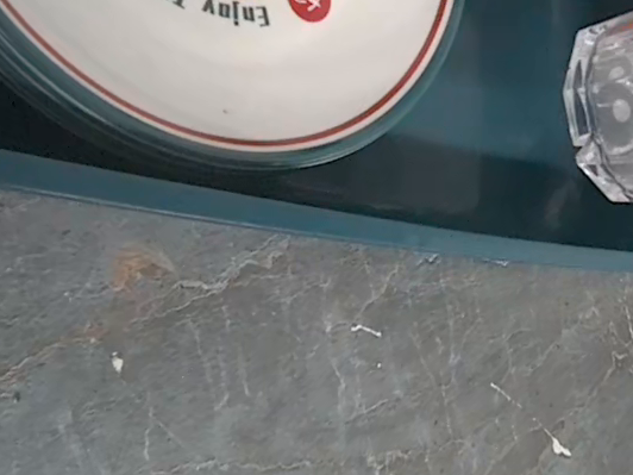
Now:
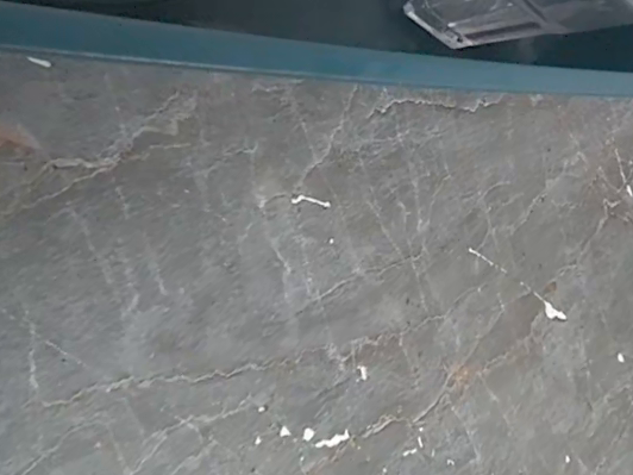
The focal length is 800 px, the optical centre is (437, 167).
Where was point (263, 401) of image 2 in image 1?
out of view
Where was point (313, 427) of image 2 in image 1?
out of view
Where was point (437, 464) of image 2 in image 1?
out of view
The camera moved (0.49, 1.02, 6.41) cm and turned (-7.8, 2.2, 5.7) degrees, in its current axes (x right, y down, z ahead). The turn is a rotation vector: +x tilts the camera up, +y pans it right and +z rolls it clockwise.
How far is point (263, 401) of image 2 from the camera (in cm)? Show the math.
Same point in image 1: out of view, so can't triangulate
Estimated depth ≈ 24.7 cm
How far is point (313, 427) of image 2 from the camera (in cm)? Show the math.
Same point in image 1: out of view, so can't triangulate
Estimated depth ≈ 25.8 cm
